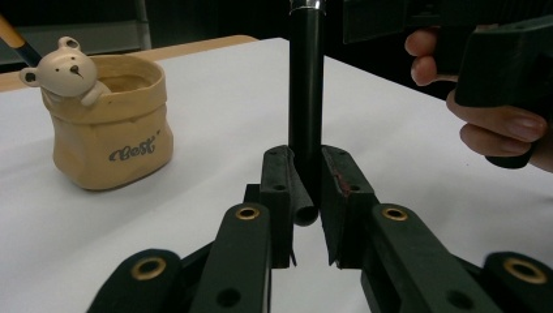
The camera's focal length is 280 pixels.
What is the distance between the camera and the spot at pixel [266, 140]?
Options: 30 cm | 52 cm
30 cm

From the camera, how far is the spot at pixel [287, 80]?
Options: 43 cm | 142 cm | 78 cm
43 cm

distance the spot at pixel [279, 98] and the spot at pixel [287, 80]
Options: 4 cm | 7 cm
7 cm

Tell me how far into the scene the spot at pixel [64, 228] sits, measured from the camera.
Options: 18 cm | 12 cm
18 cm

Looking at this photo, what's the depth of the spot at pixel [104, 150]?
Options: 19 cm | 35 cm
19 cm

